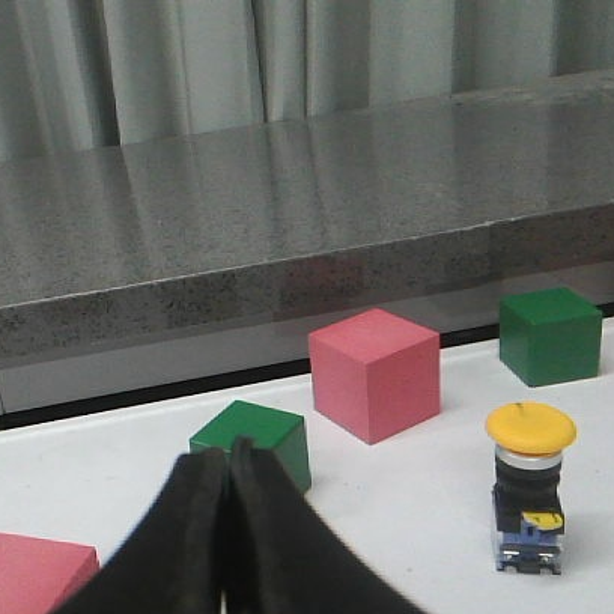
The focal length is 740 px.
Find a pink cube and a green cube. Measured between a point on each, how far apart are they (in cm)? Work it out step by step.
Pink cube: pixel (375, 361), depth ≈ 45.0 cm
Green cube: pixel (274, 429), depth ≈ 41.1 cm
Difference in the image plane ≈ 7.3 cm
Depth difference = 45.0 - 41.1 = 3.9 cm
Straight-line distance = √(difference in the image plane² + depth difference²) = √(7.3² + 3.9²) = 8.3 cm
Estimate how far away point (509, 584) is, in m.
0.356
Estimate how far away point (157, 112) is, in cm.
111.7
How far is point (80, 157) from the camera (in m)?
1.063
